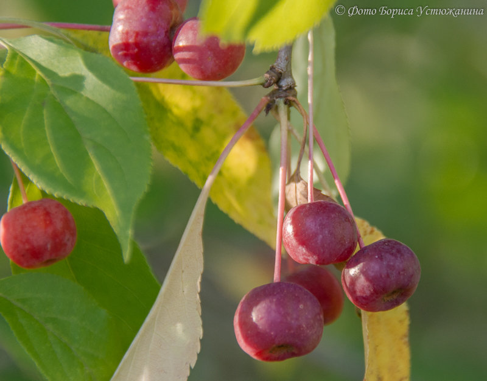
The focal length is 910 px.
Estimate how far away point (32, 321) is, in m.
0.179
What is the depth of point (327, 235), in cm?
15.7
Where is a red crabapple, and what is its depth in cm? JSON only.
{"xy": [278, 322], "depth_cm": 15.4}
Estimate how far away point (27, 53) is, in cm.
15.9
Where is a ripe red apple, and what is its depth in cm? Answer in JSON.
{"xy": [321, 289], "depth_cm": 18.6}
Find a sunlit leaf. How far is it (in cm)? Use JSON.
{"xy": [176, 300], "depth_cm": 16.9}
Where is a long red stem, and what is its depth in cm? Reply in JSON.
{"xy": [281, 187], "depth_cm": 16.9}
